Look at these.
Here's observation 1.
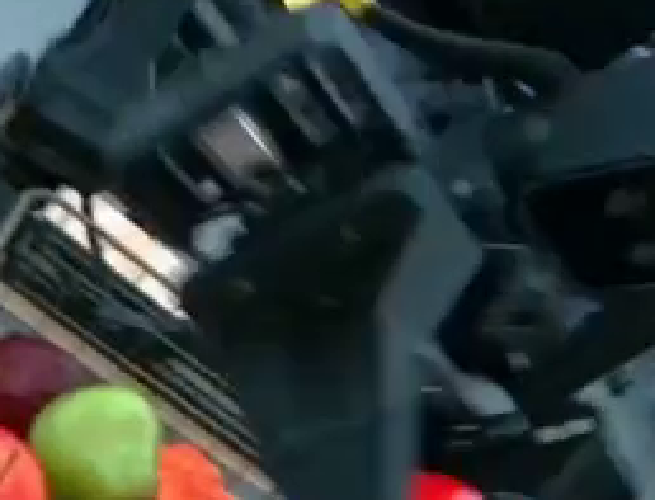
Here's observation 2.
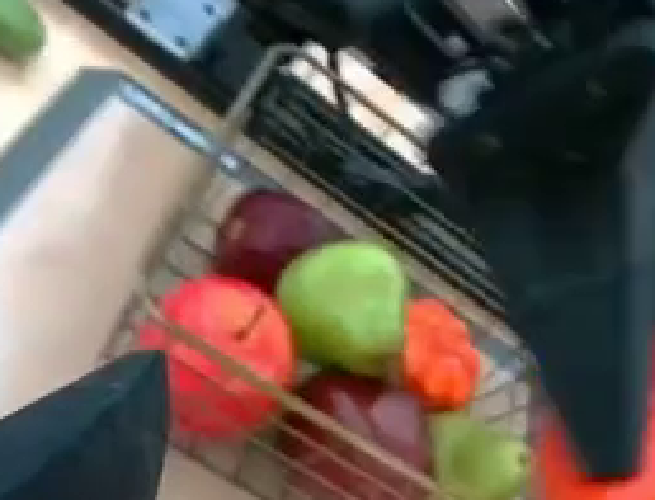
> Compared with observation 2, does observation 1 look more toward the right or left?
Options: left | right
right
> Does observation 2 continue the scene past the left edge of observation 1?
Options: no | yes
yes
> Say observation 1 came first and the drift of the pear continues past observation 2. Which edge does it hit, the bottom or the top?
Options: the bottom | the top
the top
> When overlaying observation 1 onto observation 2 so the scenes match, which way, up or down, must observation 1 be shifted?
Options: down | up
up
